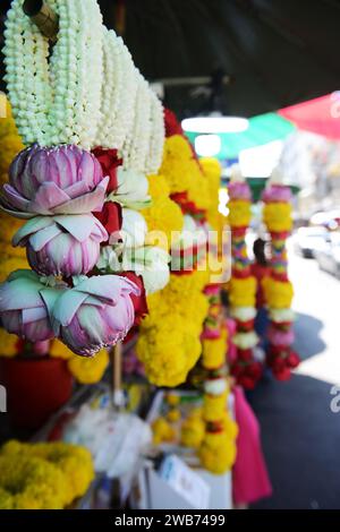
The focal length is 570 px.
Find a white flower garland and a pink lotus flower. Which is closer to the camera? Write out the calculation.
White flower garland: at (111, 91), depth ~ 49.5 cm
Pink lotus flower: at (61, 243), depth ~ 42.2 cm
Compare the depths: 42.2 < 49.5
Answer: pink lotus flower
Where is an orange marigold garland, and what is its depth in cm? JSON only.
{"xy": [241, 285], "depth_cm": 121.0}
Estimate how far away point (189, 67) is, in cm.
144.4
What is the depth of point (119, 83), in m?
0.498
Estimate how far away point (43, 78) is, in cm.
44.6
